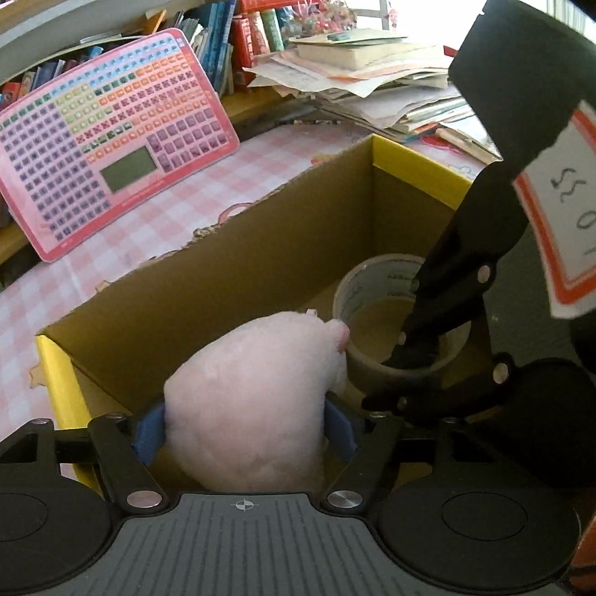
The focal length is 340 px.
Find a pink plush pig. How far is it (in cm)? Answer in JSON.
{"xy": [245, 400], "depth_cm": 12.2}
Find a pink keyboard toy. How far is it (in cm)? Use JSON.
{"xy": [136, 118], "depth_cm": 38.6}
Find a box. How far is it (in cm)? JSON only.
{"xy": [378, 197], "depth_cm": 23.1}
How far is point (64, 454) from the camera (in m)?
0.087
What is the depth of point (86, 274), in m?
0.367
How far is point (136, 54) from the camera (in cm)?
34.9
